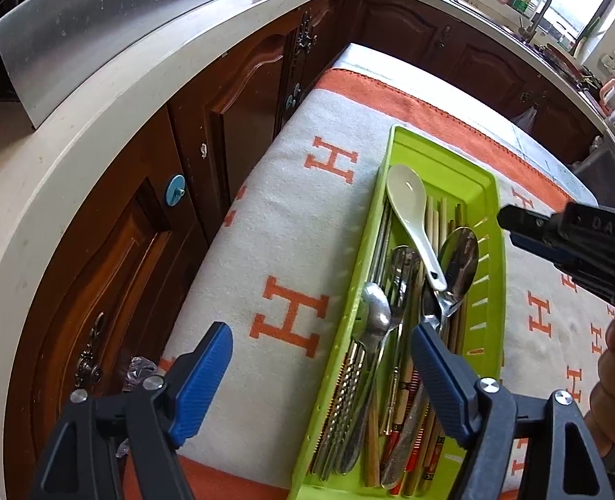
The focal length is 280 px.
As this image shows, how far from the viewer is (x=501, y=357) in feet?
0.496

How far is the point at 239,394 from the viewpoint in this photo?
16.3cm

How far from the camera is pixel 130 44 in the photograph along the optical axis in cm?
15.6

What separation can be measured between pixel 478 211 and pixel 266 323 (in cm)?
22.3

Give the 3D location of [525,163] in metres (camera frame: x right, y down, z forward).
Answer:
(0.353, -0.143, 0.343)

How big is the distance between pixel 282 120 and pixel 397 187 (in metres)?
0.481

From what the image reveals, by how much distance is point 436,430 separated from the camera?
0.162m

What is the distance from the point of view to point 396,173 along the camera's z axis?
241 millimetres

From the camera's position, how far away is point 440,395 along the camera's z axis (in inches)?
2.98

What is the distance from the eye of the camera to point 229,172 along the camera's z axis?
44.8 cm

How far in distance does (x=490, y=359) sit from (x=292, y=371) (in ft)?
0.457

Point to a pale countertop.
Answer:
(44, 163)

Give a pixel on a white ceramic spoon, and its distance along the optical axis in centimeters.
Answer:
[412,218], 22.5 centimeters

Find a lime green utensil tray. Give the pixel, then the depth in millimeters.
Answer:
[495, 264], 193 millimeters

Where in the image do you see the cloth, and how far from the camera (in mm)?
[292, 236], 217 mm

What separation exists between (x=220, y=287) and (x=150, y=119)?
0.157 meters

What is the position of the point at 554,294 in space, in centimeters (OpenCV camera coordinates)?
(30.2, 5.4, 24.4)

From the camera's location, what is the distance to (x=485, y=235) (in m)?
0.220

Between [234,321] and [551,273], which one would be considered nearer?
[234,321]

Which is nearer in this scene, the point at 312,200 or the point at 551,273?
the point at 312,200
